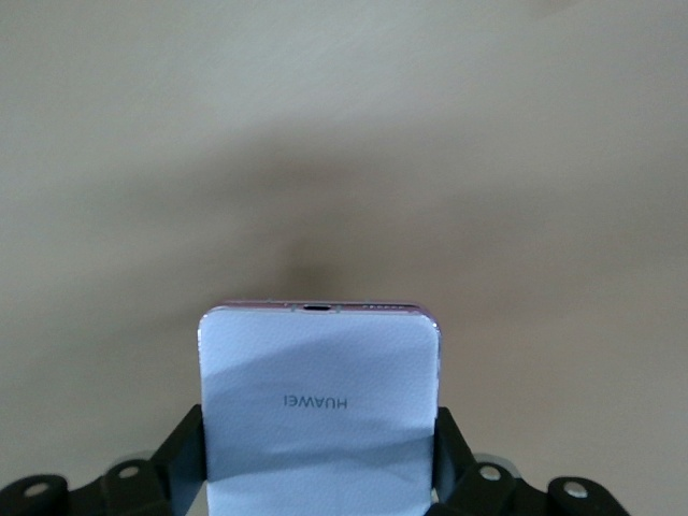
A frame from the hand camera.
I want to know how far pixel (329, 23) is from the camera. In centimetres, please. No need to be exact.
20 centimetres.
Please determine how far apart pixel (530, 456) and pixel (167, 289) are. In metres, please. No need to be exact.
0.28 metres.
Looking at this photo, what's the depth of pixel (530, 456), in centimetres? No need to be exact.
31 centimetres.
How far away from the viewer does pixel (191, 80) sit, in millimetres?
203 millimetres.
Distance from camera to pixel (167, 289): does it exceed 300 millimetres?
No.
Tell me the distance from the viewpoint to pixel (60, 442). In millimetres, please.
264 millimetres.
